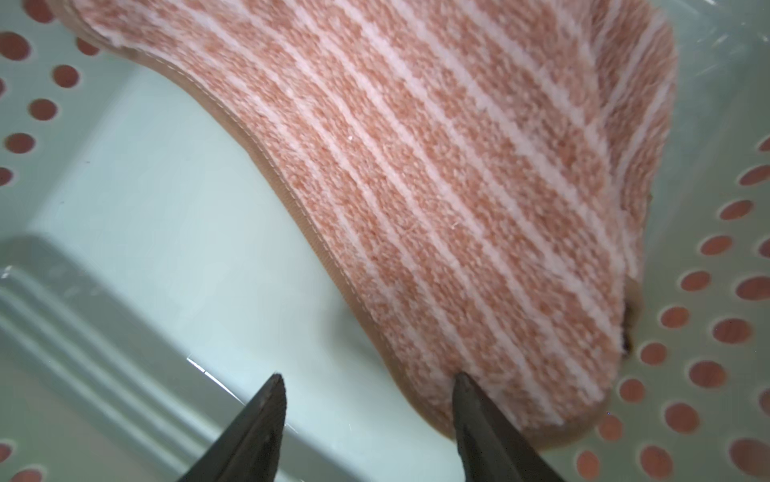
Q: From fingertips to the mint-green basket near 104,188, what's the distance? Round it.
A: 14 cm.
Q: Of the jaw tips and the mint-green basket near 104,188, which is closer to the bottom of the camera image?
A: The jaw tips.
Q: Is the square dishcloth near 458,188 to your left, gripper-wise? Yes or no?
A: No.
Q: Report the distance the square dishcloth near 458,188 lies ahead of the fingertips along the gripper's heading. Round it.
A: 3 cm.
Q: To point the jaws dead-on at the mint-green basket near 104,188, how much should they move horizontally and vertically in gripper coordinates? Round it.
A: Left: 12 cm, then up: 5 cm.
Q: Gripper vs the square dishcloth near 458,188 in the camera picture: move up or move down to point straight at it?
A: Up.
